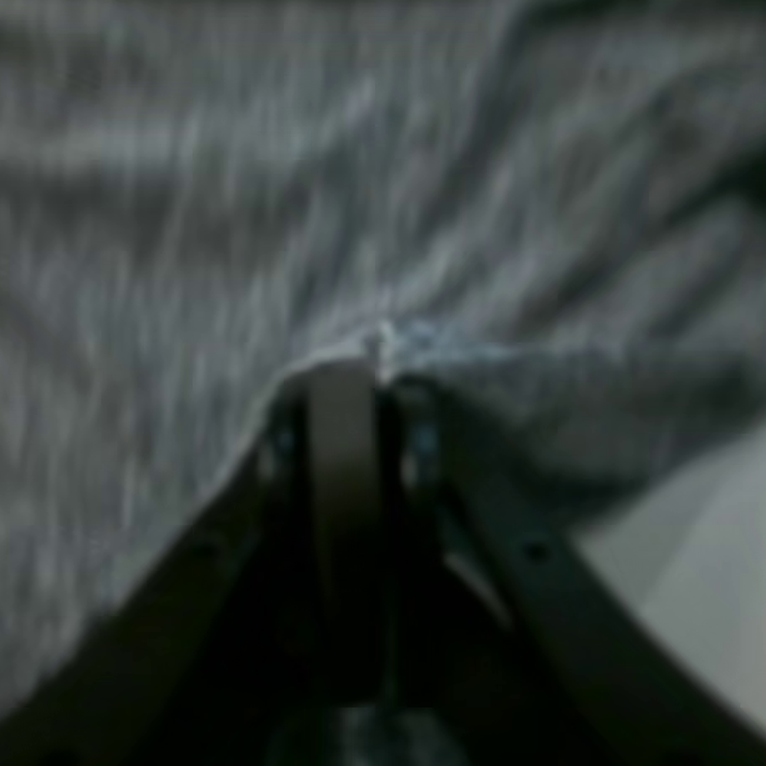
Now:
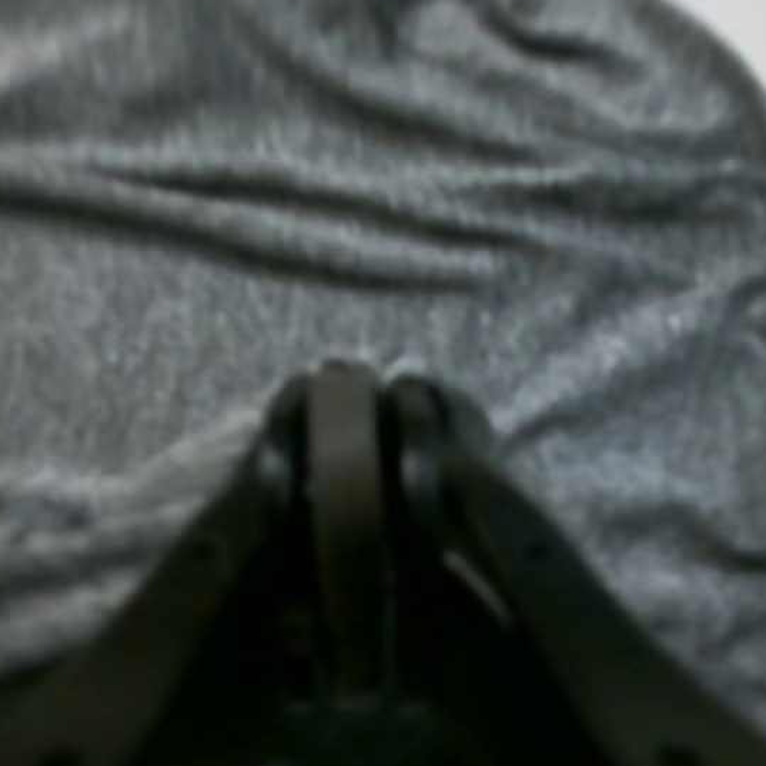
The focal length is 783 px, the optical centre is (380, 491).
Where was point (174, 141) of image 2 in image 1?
out of view
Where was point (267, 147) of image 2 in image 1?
out of view
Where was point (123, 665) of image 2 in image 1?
on the gripper
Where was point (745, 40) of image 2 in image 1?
out of view
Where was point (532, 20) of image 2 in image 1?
out of view
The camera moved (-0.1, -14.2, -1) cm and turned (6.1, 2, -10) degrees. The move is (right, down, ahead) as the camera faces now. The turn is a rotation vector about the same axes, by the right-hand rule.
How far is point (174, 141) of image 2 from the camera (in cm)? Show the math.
Same point in image 1: out of view, so can't triangulate
Depth by eye ≈ 24.8 cm
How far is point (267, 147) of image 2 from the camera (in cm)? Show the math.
Same point in image 1: out of view, so can't triangulate
Depth by eye ≈ 24.9 cm
